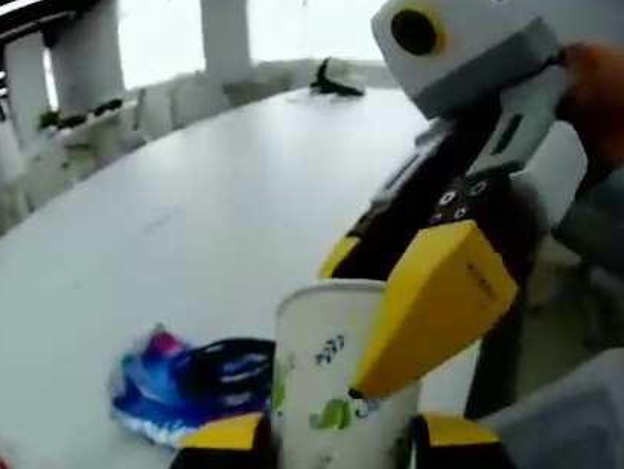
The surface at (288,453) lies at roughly 3 inches from the camera.
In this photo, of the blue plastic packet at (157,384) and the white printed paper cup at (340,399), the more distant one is the blue plastic packet.
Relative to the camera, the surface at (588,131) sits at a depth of 4 inches.
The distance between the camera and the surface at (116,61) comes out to 140 inches.
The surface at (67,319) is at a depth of 15 inches.
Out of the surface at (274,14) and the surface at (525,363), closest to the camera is the surface at (525,363).
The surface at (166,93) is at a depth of 113 inches.
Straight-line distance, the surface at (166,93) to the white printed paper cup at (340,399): 139 inches.
